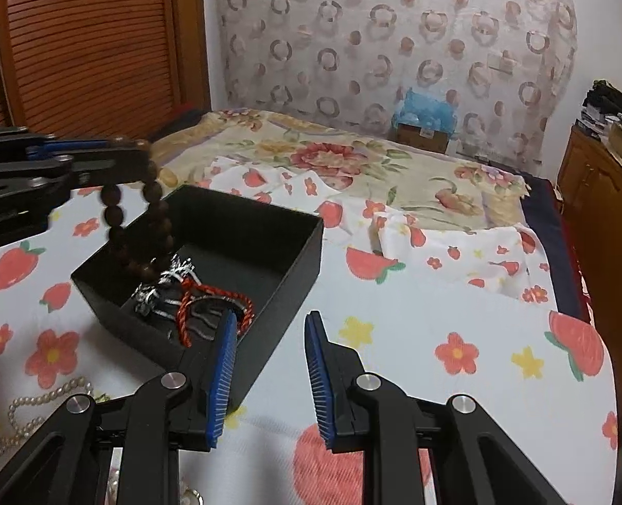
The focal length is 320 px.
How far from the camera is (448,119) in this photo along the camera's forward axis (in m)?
1.61

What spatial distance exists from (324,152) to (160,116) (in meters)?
0.67

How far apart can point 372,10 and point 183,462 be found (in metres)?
2.04

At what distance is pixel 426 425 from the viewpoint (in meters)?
0.07

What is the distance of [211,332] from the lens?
0.21m

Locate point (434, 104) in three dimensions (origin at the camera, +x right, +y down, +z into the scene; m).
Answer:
(0.763, -0.863, 1.641)

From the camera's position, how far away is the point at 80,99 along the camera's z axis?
69.6cm

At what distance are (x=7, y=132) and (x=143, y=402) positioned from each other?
0.517 ft

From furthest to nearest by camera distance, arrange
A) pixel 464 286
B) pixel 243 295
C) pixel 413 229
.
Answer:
pixel 413 229
pixel 464 286
pixel 243 295

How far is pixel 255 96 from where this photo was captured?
2.01 m

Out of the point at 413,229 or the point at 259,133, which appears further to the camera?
the point at 259,133

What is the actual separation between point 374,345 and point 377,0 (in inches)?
76.39

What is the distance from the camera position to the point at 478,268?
24.46 inches

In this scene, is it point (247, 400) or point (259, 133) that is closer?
point (247, 400)

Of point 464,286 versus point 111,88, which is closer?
point 464,286

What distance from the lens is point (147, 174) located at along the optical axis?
5.72 inches

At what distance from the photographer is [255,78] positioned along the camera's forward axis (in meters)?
1.92

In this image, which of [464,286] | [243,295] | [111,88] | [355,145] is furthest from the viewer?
[355,145]

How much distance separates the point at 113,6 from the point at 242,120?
2.390 ft

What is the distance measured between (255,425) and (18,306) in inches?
9.68

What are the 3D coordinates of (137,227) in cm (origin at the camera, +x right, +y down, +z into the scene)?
(-12.9, -1.8, 21.2)

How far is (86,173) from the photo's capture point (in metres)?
0.11

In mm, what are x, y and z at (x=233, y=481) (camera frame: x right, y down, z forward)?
(-37, 124, 135)
